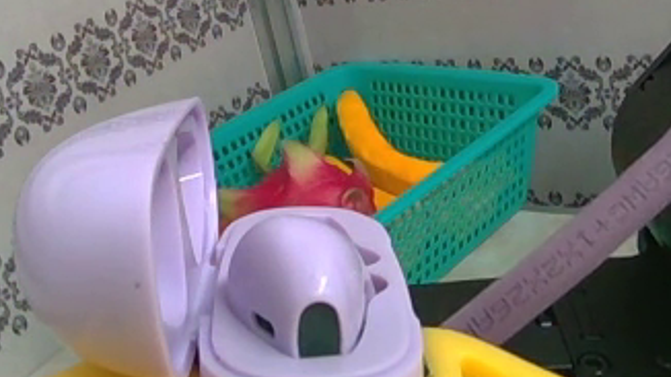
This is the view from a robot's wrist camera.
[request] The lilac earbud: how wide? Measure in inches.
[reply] 0.5 inches
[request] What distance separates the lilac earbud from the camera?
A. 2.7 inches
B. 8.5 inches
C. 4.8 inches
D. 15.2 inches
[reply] A.
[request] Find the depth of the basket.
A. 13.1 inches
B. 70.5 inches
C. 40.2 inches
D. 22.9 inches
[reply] D.
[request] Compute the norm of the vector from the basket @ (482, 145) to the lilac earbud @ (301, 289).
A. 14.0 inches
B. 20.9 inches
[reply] B.
